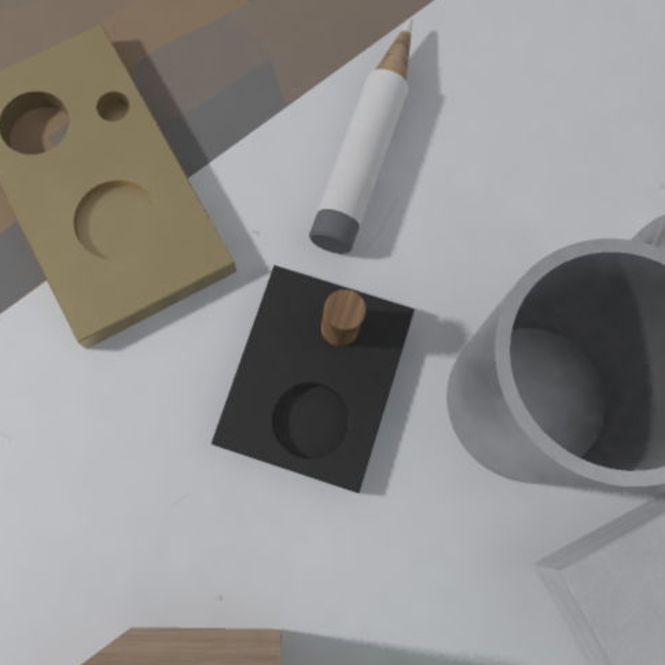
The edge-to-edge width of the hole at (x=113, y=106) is 1.4 cm.
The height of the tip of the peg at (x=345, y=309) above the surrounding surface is 2.6 cm.
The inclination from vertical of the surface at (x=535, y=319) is 3 degrees.
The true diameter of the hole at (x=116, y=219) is 3.4 cm.
